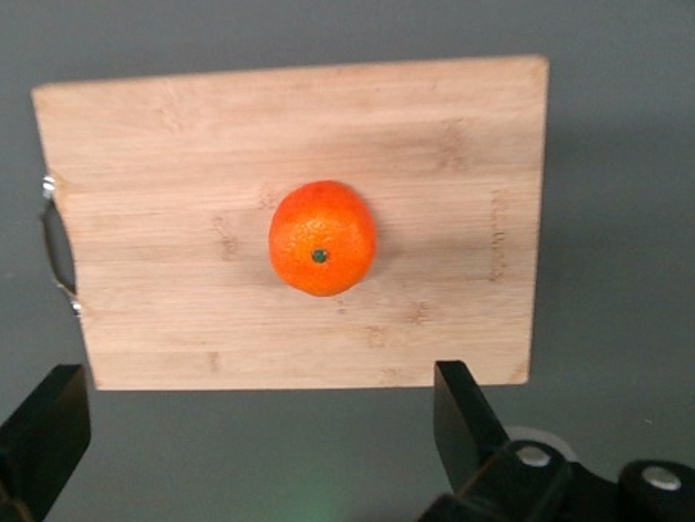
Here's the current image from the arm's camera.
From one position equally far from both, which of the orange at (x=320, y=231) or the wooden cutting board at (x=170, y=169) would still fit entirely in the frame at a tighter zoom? The orange
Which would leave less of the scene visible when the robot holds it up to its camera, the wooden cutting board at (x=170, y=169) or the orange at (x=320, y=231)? The wooden cutting board
